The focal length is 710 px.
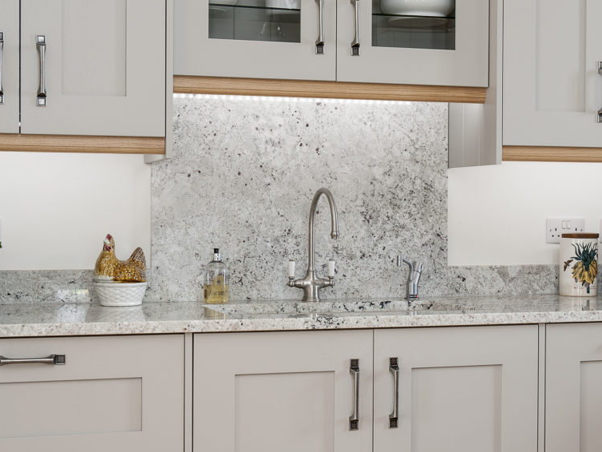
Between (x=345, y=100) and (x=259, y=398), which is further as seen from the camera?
(x=345, y=100)

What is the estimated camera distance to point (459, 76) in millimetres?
2230

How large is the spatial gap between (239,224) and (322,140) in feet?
1.32

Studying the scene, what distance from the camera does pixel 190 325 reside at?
6.15 feet

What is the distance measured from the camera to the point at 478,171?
260 cm

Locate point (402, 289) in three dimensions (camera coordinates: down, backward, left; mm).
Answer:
(223, -2504, -358)

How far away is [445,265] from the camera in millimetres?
2546

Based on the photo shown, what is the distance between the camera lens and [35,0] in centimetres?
195

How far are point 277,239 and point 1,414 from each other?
1018 millimetres

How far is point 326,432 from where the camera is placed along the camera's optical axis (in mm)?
1964

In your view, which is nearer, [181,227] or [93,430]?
[93,430]

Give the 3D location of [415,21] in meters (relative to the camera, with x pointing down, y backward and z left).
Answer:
(-0.64, -2.21, -0.36)

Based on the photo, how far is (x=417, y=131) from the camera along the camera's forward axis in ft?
8.26

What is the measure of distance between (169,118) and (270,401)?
2.76 feet

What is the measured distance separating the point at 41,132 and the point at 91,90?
18cm

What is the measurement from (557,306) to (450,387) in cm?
47

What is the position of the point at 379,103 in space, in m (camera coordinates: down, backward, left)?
(-0.43, -2.49, -0.28)

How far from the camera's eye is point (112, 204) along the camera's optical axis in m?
2.34

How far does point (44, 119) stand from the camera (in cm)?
196

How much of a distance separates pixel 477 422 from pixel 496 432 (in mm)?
67

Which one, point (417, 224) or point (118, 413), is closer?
point (118, 413)
